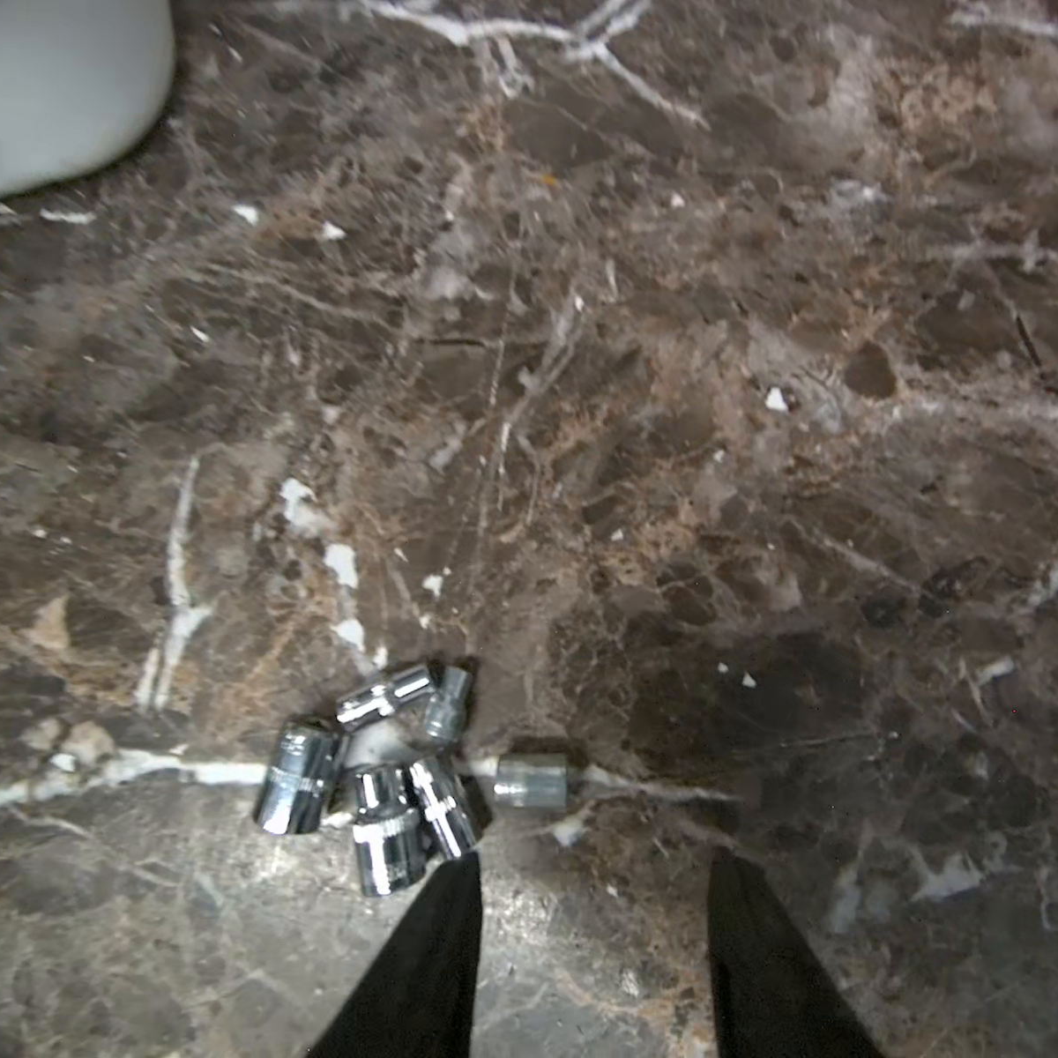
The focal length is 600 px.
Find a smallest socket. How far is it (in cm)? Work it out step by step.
Position in the image: (533, 777)
Edges: (495, 782), (568, 782)
Apparent size = 568 − 495 = 73 px
Actual size ≈ 1.9 cm
Depth = focal length × actual size ÷ apparent size = 600 × 1.9 ÷ 73 = 15.6 cm
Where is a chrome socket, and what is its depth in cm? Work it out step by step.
Position in the image: (304, 765)
Edges: (268, 767), (331, 788)
Apparent size = √((331 − 268)² + (788 − 767)²) = 66 px
Actual size ≈ 1.7 cm
Depth = focal length × actual size ÷ apparent size = 600 × 1.7 ÷ 66 = 15.5 cm
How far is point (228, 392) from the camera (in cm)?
18.5
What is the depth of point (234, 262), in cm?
19.1
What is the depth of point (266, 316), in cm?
18.8
